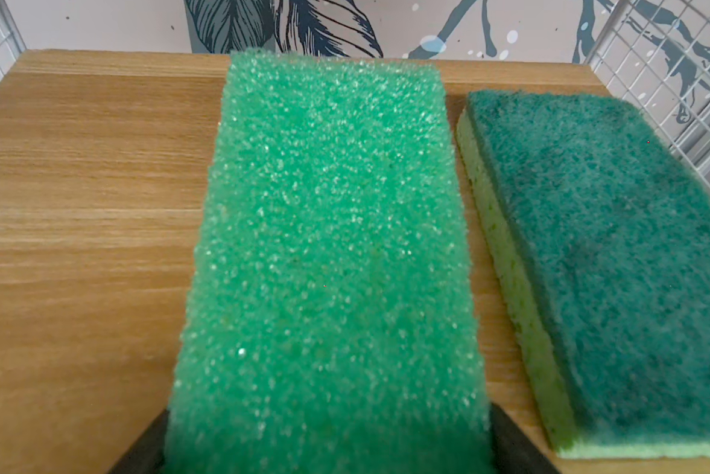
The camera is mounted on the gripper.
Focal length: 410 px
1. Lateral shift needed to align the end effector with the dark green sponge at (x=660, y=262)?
94 mm right
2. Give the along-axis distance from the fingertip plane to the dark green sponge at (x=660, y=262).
31 mm
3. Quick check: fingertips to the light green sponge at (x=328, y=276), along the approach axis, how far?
15 mm
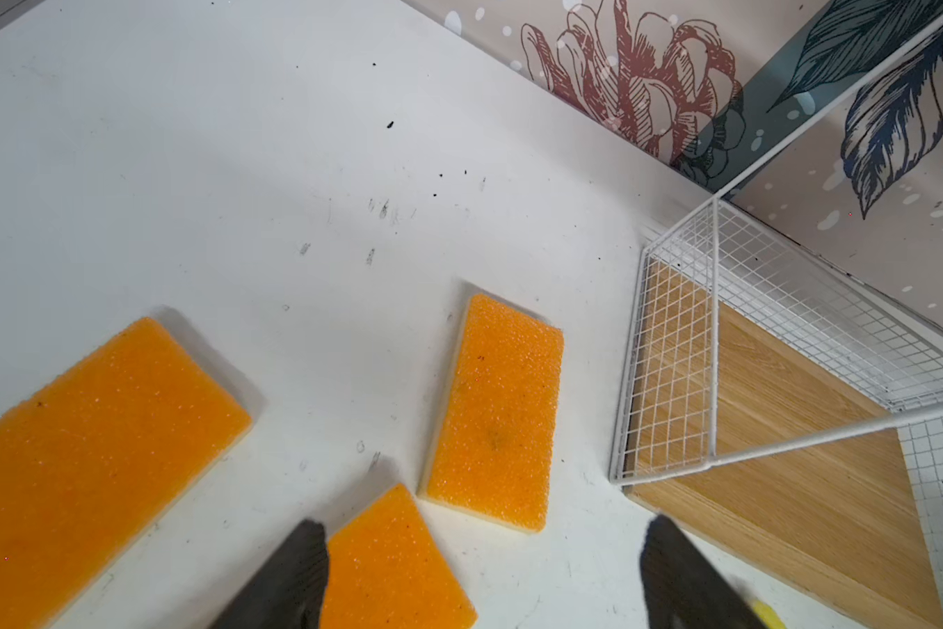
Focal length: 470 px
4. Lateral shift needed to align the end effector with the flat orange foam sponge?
38 mm left
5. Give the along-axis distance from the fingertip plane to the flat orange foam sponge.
72 mm
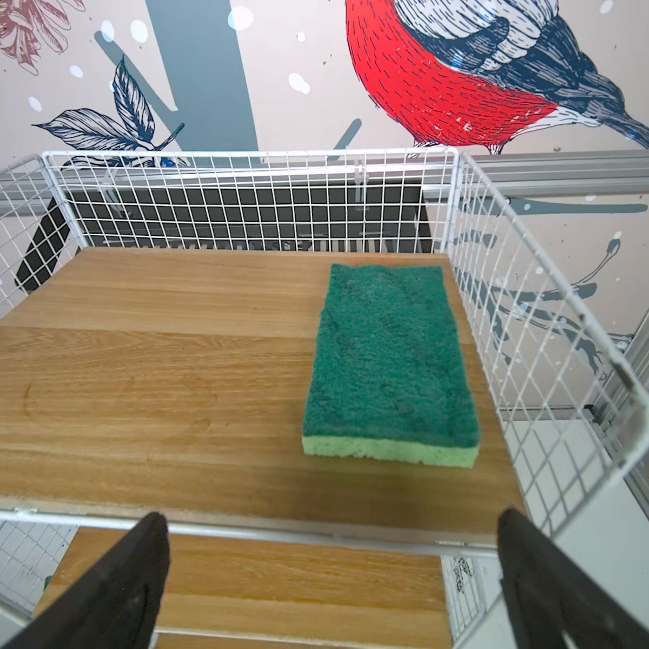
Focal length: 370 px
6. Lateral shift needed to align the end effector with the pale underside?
25 mm right
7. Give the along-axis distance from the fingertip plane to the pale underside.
47 mm
